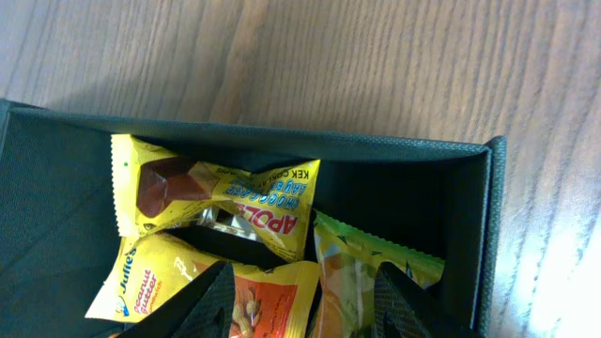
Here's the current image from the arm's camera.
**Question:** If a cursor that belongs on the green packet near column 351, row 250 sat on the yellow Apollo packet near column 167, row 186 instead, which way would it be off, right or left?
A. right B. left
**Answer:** B.

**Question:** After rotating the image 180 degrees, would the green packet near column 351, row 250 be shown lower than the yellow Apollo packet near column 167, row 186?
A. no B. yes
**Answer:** A.

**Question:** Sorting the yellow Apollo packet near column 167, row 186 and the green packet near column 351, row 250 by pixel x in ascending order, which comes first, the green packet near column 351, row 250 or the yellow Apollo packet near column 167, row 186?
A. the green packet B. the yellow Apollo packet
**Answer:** B.

